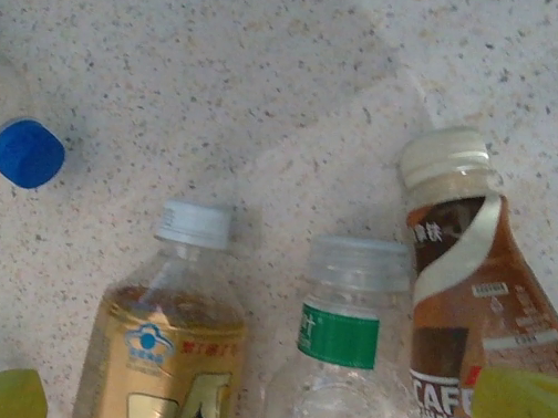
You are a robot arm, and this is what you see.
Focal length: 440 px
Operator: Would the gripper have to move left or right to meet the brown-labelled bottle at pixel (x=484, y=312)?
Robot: right
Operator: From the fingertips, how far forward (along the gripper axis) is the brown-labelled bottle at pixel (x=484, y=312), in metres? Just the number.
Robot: 0.051
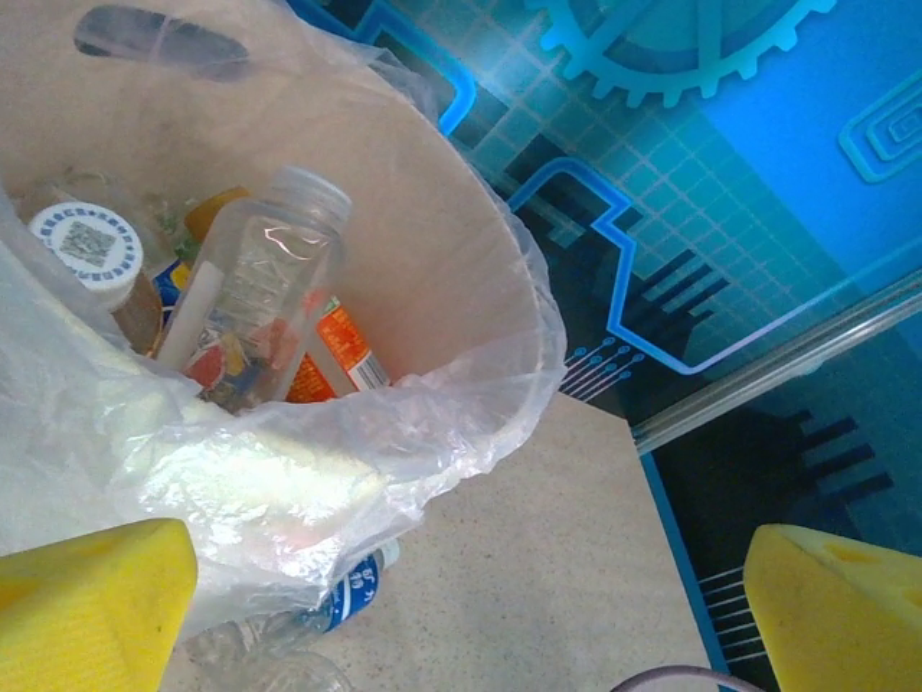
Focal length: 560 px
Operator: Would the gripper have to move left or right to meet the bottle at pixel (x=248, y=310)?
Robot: left
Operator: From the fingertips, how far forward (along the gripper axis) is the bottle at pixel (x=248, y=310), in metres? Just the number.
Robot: 0.142
